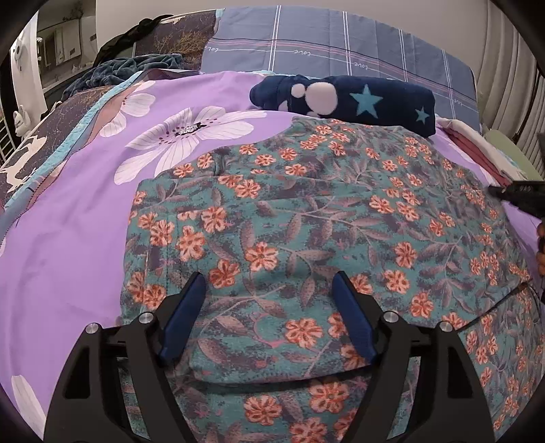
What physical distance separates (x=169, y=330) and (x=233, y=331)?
0.109ft

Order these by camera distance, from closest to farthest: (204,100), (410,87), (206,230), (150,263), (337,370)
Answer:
1. (337,370)
2. (150,263)
3. (206,230)
4. (410,87)
5. (204,100)

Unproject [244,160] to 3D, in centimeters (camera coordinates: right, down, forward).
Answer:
(-2.4, -5.6, 18.3)

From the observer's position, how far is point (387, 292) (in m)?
0.105

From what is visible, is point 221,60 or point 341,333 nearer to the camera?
point 341,333

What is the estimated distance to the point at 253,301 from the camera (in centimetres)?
10.2

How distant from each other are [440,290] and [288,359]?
11.3 cm

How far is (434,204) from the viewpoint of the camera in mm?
160

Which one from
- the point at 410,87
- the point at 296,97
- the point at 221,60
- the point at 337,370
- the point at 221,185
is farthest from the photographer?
the point at 221,60

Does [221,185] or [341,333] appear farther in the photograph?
[221,185]

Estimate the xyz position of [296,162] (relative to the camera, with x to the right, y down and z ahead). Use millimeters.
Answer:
(24, -54, 182)

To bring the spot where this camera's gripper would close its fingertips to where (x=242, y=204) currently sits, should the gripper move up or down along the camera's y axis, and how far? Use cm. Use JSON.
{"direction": "up", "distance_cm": 4.7}

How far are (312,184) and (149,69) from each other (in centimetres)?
57.6

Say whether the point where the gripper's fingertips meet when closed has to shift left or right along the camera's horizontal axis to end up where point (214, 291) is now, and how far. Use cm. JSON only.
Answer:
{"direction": "left", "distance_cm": 3.0}

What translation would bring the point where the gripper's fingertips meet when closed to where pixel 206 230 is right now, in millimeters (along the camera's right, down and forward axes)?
(-41, -30, 1)

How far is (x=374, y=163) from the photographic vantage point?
0.192 metres

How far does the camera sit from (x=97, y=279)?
0.384 feet

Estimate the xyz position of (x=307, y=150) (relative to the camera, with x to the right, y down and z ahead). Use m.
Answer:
(0.037, -0.070, 0.195)

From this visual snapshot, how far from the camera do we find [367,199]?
15.7 centimetres

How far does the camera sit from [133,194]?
0.188 m

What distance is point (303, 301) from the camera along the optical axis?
0.337 ft

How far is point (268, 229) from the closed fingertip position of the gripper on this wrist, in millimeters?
30

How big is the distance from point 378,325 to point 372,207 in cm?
10.7

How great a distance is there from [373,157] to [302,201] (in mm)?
112

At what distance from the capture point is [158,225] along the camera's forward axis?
0.430 feet

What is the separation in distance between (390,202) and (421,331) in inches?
4.74
